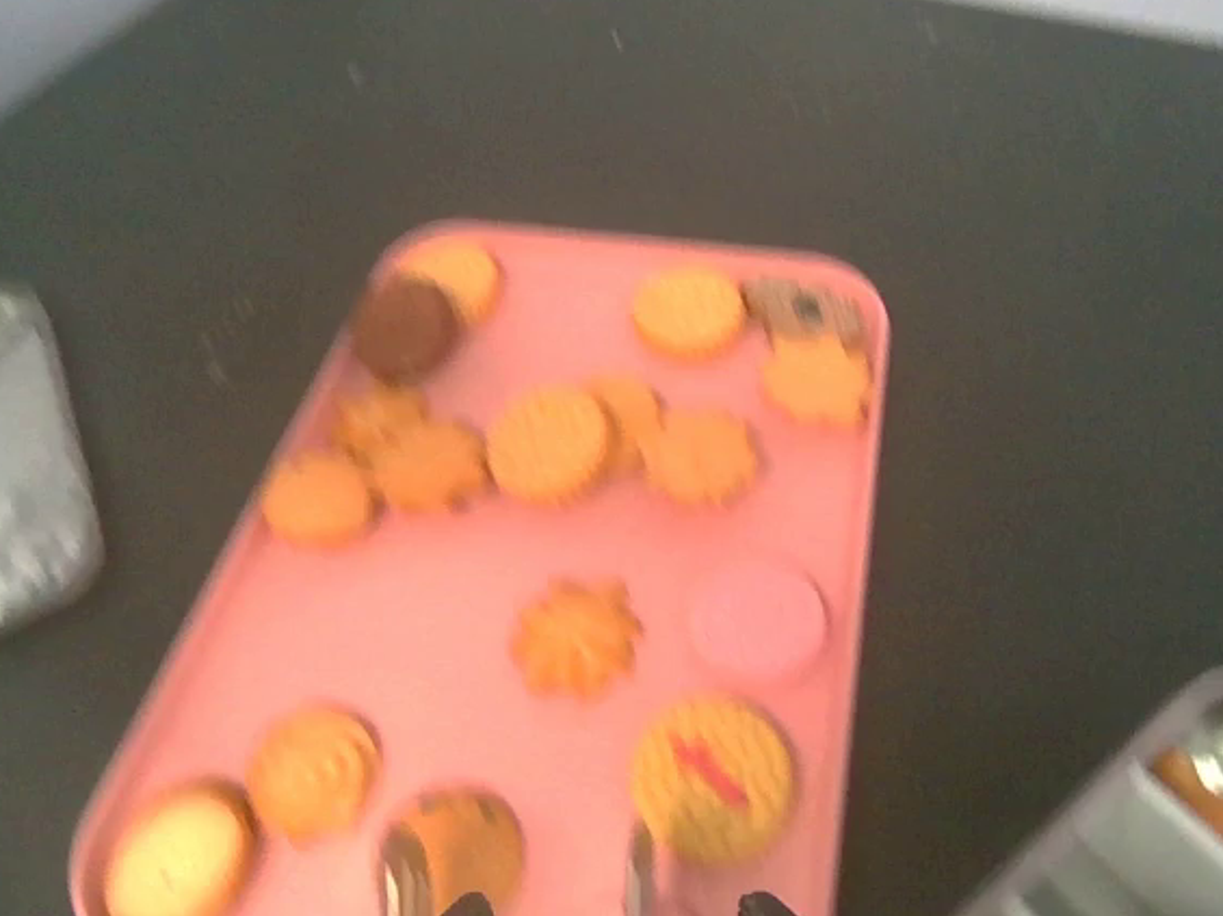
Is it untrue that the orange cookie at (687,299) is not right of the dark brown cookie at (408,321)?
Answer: yes
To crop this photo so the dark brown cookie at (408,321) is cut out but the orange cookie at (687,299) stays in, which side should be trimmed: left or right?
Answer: left
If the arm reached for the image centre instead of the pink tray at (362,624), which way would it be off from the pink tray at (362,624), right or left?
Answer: right
